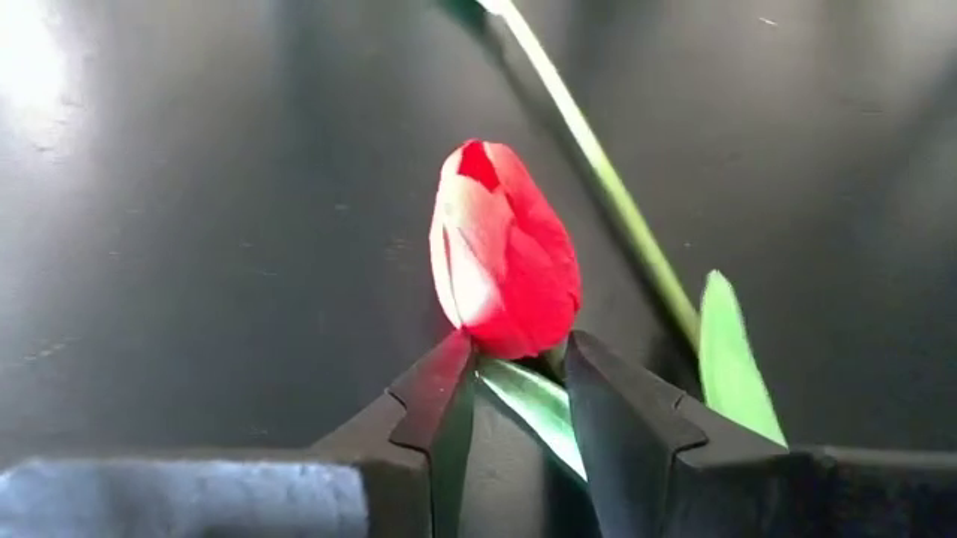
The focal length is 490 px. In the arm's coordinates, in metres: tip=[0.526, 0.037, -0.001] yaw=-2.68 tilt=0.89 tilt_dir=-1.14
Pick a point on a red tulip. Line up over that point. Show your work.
Red tulip: at (506, 277)
Spot straight below the gripper: (526, 357)
Offset right in the image: about -0.006 m
Offset up in the image: about 0.011 m
Image right, in the arm's axes = (cos(yaw), sin(yaw)) = (cos(-2.68), sin(-2.68)) = (-0.895, -0.445)
Image up, in the arm's axes = (-sin(yaw), cos(yaw)) = (0.445, -0.895)
Move = offset right * image right + offset up * image up = -0.006 * (-0.895, -0.445) + 0.011 * (0.445, -0.895) = (0.010, -0.007) m
Goal = tip + move = (0.526, 0.037) + (0.010, -0.007) = (0.536, 0.030) m
Length of the move = sqrt(0.010^2 + (-0.007)^2) = 0.012 m
Lined up already (within 0.02 m)? 0.012 < 0.02, so yes
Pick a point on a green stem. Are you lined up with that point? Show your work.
Green stem: at (646, 251)
Spot straight below the gripper: (526, 357)
Offset right in the image: about 0.033 m
Offset up in the image: about 0.030 m
Image right, in the arm's axes = (cos(yaw), sin(yaw)) = (cos(-2.68), sin(-2.68)) = (-0.895, -0.445)
Image up, in the arm's axes = (-sin(yaw), cos(yaw)) = (0.445, -0.895)
Move = offset right * image right + offset up * image up = 0.033 * (-0.895, -0.445) + 0.030 * (0.445, -0.895) = (-0.016, -0.042) m
Goal = tip + move = (0.526, 0.037) + (-0.016, -0.042) = (0.510, -0.005) m
Length of the move = sqrt((-0.016)^2 + (-0.042)^2) = 0.045 m
Lined up (within 0.02 m)? 0.045 >= 0.02, so no
